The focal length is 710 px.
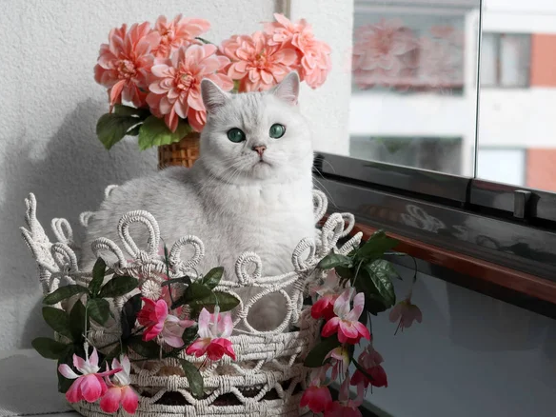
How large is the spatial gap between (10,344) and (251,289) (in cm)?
73

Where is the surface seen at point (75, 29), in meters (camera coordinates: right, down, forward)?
(-0.40, -0.35, 1.40)

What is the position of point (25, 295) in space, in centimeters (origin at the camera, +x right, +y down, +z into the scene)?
(-51, 17, 142)

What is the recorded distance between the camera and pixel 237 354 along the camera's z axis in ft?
2.77

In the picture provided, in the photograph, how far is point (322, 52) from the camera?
49.5 inches

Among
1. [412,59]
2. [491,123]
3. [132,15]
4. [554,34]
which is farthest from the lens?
[132,15]

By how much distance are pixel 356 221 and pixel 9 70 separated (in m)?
0.73

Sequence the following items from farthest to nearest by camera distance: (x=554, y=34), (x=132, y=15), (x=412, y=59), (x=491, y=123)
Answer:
1. (x=132, y=15)
2. (x=412, y=59)
3. (x=491, y=123)
4. (x=554, y=34)

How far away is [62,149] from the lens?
1420mm

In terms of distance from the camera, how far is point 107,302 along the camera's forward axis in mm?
819

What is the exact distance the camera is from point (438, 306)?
39.0 inches

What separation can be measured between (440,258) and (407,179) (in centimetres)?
27

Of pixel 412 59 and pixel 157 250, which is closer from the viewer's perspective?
pixel 157 250

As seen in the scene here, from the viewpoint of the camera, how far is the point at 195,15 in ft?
4.91

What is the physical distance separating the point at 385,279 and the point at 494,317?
0.15 m

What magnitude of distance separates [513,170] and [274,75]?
0.45m

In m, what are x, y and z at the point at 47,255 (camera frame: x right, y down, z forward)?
(-0.33, 0.07, 1.02)

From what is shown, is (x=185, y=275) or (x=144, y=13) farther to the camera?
(x=144, y=13)

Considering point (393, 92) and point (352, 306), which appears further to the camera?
point (393, 92)

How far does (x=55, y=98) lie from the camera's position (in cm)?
140

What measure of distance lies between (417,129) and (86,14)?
0.70m

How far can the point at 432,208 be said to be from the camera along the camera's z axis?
1.03m

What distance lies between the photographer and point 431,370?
1016 mm
